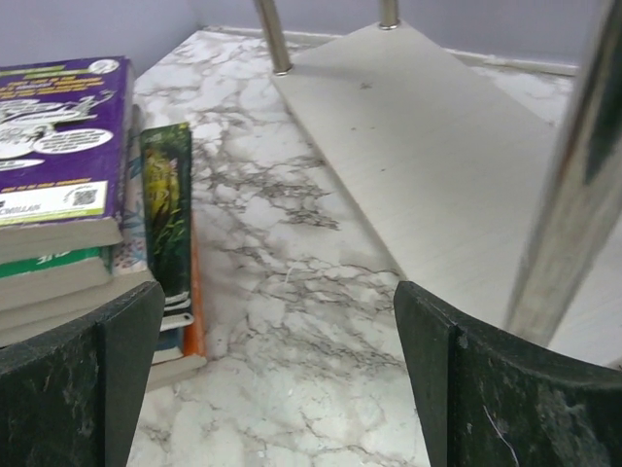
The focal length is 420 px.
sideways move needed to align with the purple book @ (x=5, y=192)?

left by 16.0 centimetres

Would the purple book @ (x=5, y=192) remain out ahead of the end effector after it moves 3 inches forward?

yes

